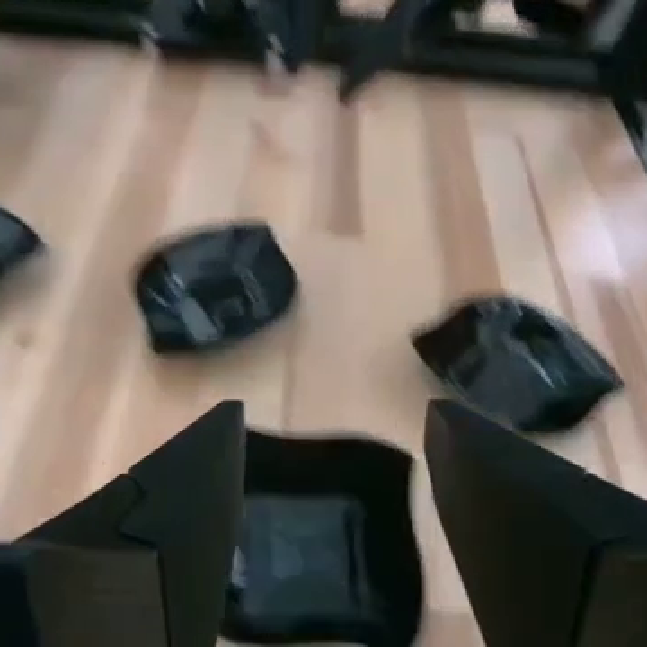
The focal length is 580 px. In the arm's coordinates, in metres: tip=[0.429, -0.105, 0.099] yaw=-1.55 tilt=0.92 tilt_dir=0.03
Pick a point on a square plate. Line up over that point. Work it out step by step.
Square plate: pixel (310, 541)
Going straight down, the gripper lands at: (317, 587)
Offset right in the image ≈ -0.003 m
Offset up in the image ≈ 0.020 m
Image right, in the arm's axes = (cos(yaw), sin(yaw)) = (cos(-1.55), sin(-1.55)) = (0.021, -1.000)
Image up, in the arm's axes = (-sin(yaw), cos(yaw)) = (1.000, 0.021)
Move = offset right · image right + offset up · image up = -0.003 · (0.021, -1.000) + 0.020 · (1.000, 0.021) = (0.020, 0.003) m
Target = tip + move = (0.429, -0.105) + (0.020, 0.003) = (0.449, -0.102) m
Length of the move = √(0.020² + 0.003²) = 0.02022 m
Already lined up (within 0.02 m)? 0.02022 ≥ 0.02, so no
